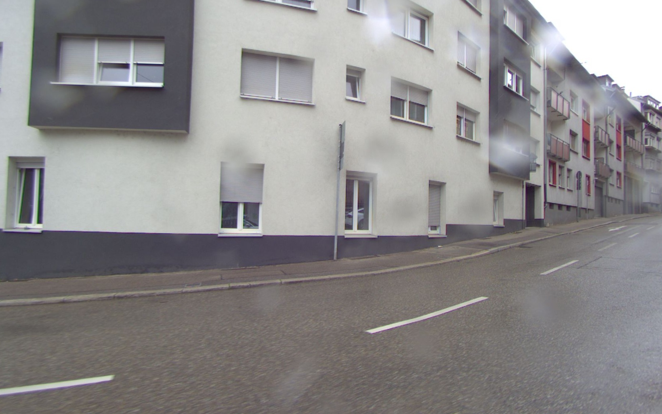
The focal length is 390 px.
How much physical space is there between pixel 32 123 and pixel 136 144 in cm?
275

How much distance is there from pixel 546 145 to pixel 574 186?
697 centimetres

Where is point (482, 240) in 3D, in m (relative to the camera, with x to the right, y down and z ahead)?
(6.23, 1.32, 16.37)

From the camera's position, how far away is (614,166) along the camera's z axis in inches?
1613

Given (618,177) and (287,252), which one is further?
(618,177)

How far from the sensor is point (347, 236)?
484 inches

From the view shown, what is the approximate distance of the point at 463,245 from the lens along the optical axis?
49.4 ft

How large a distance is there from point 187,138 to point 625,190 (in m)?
50.7

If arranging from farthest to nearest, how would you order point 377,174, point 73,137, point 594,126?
point 594,126 → point 377,174 → point 73,137

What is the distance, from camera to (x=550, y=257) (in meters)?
11.9

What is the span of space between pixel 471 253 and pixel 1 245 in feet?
47.0

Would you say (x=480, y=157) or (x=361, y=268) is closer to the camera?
(x=361, y=268)

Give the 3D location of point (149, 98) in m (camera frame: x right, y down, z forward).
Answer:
(-4.95, -2.83, 10.36)

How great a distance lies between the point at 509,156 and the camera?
1935cm

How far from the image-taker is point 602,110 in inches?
1370

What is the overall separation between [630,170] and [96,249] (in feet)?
173

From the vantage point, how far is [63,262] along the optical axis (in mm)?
10470

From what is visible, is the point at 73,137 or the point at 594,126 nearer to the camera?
the point at 73,137

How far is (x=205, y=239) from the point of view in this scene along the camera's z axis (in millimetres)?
10839

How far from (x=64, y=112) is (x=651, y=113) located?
6366 centimetres

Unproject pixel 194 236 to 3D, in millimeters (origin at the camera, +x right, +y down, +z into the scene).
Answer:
(-3820, 797, 10747)

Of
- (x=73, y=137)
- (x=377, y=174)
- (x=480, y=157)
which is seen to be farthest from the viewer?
(x=480, y=157)

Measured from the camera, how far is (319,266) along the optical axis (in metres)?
11.6
